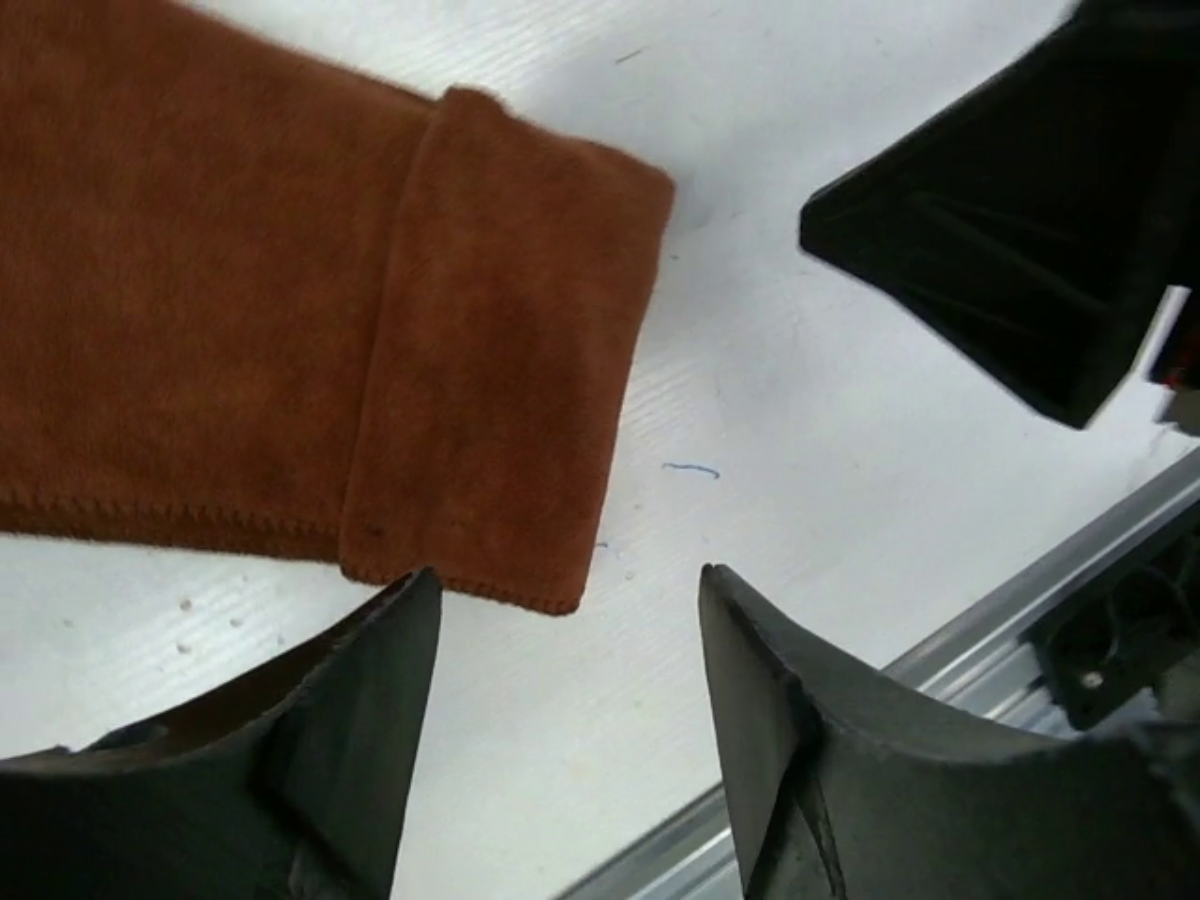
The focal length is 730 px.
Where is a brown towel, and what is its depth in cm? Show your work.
Location: (323, 308)
Opposite edges: (266, 552), (340, 70)
Size in pixels = √((340 - 266)² + (552 - 70)²) = 488 px
True size ≈ 14.4 cm
Distance = focal length · true size / size in pixels = 730 · 14.4 / 488 = 21.5 cm
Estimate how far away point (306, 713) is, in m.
0.080
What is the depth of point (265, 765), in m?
0.070
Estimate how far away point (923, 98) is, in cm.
27.2
